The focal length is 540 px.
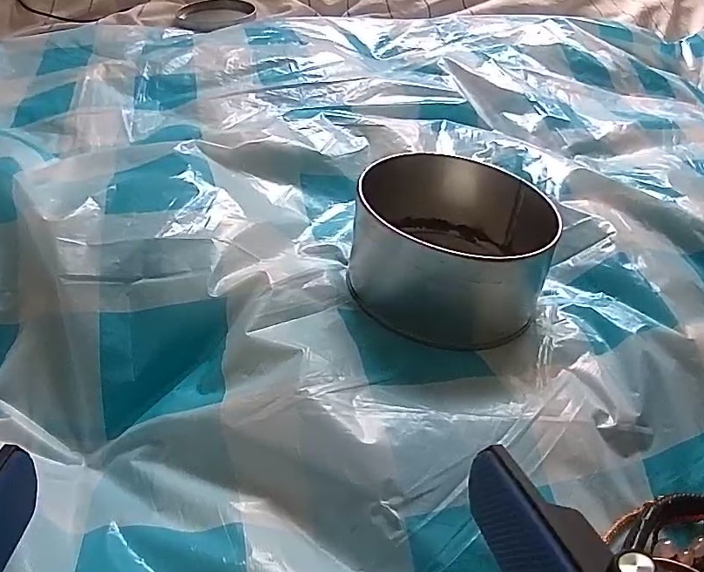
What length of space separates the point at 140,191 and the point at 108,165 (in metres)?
0.045

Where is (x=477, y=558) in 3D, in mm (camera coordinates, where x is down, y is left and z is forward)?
(88, -45, 158)

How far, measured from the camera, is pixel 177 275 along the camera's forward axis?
225mm

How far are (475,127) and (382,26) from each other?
0.283 metres

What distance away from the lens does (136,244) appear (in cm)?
22.8

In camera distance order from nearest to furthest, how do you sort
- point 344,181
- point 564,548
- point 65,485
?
point 564,548 < point 65,485 < point 344,181

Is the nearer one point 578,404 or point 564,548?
point 564,548

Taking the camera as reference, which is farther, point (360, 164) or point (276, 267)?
point (360, 164)

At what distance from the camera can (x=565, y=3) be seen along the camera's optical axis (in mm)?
671

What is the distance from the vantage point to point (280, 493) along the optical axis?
0.173 metres

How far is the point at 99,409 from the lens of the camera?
0.197m

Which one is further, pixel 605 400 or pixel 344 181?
pixel 344 181

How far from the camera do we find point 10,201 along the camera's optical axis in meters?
0.226

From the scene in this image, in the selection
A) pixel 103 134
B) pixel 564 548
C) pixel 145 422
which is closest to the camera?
pixel 564 548

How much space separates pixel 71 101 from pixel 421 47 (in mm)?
373

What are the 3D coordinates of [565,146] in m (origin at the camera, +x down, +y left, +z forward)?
(-0.109, -0.174, 0.397)

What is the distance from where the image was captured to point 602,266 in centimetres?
27.5

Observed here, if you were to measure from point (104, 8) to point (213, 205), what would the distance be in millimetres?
538

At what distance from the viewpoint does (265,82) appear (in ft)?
1.457

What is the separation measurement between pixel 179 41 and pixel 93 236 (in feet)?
1.227

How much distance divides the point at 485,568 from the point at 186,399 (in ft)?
0.422

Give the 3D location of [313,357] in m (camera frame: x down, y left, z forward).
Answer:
(0.028, 0.015, 0.210)

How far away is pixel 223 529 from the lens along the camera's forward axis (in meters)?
0.158
